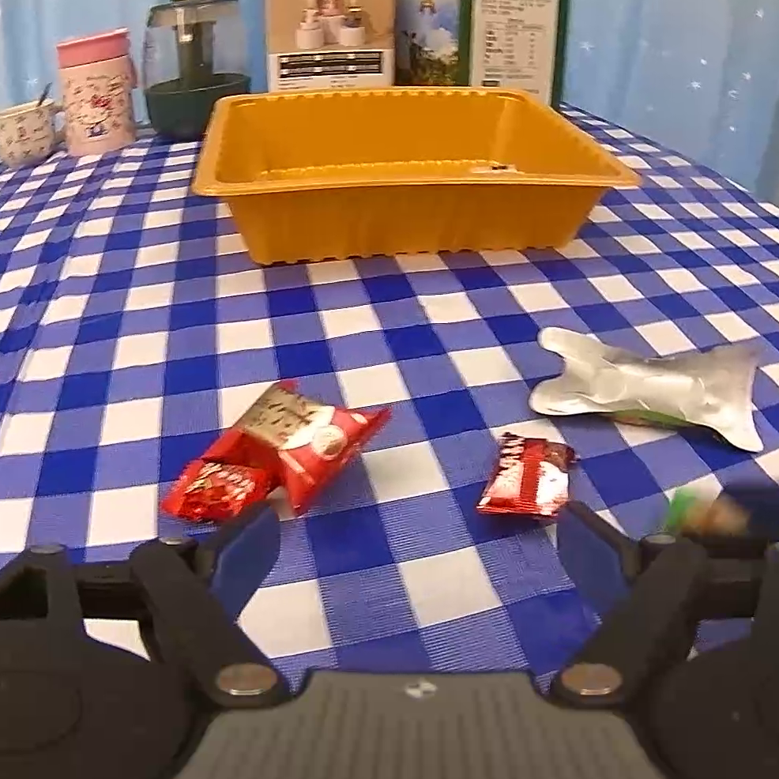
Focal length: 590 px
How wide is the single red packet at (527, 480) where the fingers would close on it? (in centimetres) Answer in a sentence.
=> Side to side, the width of the single red packet at (527, 480) is about 3.0 cm.
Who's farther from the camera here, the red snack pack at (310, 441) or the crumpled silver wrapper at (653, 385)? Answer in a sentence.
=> Of the red snack pack at (310, 441) and the crumpled silver wrapper at (653, 385), the one sitting further away is the crumpled silver wrapper.
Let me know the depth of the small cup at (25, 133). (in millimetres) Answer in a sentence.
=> The estimated depth of the small cup at (25, 133) from the camera is 526 mm.
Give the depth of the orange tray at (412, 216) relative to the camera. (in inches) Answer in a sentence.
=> The estimated depth of the orange tray at (412, 216) from the camera is 13.6 in.
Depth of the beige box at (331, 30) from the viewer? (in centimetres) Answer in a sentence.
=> In this image, the depth of the beige box at (331, 30) is roughly 53.6 cm.
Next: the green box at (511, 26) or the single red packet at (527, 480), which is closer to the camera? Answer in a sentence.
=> When the green box at (511, 26) and the single red packet at (527, 480) are compared by distance to the camera, the closer is the single red packet.
